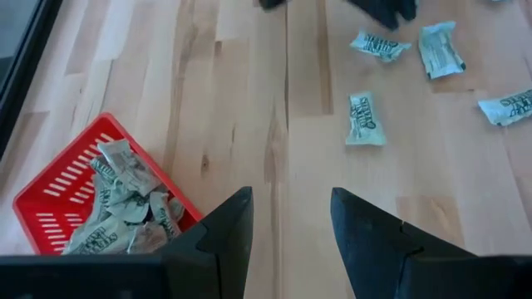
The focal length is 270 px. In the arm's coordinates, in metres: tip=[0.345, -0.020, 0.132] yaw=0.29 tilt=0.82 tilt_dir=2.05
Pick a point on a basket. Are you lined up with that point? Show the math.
Basket: at (57, 195)
Going straight down, the gripper lands at: (311, 240)
Offset right in the picture ~ -0.231 m
Offset up in the picture ~ 0.042 m
Picture right, in the arm's axes = (cos(yaw), sin(yaw)) = (cos(0.29), sin(0.29)) = (0.958, 0.286)
Picture up, in the arm's axes = (-sin(yaw), cos(yaw)) = (-0.286, 0.958)
Move = offset right * picture right + offset up * picture up = -0.231 * (0.958, 0.286) + 0.042 * (-0.286, 0.958) = (-0.233, -0.026) m
New position = tip + move = (0.345, -0.020) + (-0.233, -0.026) = (0.112, -0.046) m
Length of the move = sqrt((-0.233)**2 + (-0.026)**2) = 0.234 m
Lined up (within 0.02 m)? 0.234 >= 0.02, so no
